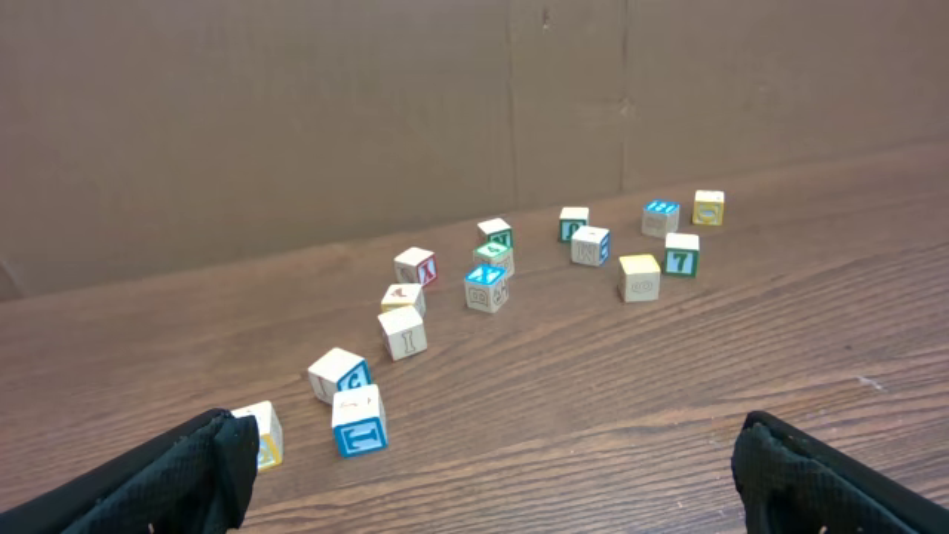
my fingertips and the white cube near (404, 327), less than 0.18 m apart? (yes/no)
no
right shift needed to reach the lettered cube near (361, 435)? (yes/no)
no
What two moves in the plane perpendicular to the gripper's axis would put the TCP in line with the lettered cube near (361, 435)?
left 7 cm, down 16 cm
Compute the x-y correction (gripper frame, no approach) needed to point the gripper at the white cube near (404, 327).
left 6 cm, down 14 cm
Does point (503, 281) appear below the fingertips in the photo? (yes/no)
no
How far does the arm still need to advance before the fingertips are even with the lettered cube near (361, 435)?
16 cm
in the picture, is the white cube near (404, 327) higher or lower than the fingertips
higher
